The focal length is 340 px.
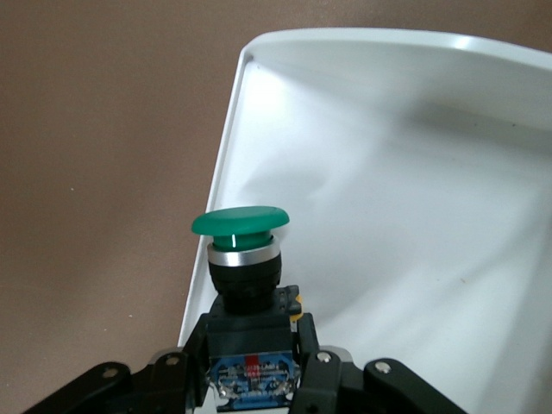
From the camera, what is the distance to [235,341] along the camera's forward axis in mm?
124

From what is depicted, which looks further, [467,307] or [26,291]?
[26,291]

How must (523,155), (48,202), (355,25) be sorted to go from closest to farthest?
(523,155), (355,25), (48,202)

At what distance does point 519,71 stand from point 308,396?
11.9cm

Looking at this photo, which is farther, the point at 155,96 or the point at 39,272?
the point at 39,272

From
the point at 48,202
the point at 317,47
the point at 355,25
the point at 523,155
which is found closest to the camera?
the point at 317,47

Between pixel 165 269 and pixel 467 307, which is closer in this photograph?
pixel 467 307

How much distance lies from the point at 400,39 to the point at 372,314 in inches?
5.12

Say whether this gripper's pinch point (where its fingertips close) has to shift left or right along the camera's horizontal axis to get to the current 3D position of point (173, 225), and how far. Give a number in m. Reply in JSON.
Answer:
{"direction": "left", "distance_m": 0.070}

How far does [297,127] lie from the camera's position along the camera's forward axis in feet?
0.52

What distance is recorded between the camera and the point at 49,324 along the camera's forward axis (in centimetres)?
27.4

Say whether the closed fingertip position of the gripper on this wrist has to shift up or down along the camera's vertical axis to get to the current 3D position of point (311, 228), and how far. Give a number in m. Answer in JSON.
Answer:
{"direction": "up", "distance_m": 0.049}

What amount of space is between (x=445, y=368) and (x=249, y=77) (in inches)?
7.09

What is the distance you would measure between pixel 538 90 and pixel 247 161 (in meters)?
0.12

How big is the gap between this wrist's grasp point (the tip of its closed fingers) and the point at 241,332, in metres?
0.04

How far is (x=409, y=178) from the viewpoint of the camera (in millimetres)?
162

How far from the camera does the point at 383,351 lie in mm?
177

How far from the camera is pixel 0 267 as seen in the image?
10.54 inches

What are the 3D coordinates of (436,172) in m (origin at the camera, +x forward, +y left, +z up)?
(0.162, -0.077, 0.018)

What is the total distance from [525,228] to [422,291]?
0.06 metres

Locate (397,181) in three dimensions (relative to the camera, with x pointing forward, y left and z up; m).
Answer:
(0.163, -0.058, 0.013)

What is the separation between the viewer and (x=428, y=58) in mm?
112

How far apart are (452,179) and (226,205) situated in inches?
4.38

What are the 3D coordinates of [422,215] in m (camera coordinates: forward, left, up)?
(0.165, -0.072, -0.003)

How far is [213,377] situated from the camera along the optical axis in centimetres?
12.5

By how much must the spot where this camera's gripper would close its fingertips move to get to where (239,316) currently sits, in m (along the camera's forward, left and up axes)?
(-0.039, 0.004, 0.019)

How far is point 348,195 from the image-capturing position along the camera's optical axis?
16.5cm
